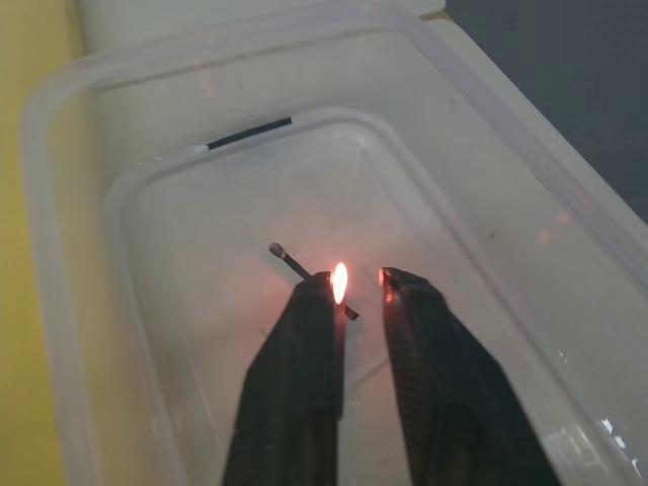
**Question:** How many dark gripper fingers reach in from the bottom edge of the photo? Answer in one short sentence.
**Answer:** There are two dark gripper fingers.

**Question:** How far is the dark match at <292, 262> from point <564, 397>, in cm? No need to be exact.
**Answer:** 11

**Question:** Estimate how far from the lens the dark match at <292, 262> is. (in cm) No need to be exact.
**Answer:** 15

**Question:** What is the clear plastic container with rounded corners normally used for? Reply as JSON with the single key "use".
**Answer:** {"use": "storing or holding things"}

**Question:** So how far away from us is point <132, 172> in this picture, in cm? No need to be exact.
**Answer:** 16

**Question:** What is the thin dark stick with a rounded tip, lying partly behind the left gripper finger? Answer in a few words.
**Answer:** A burnt match

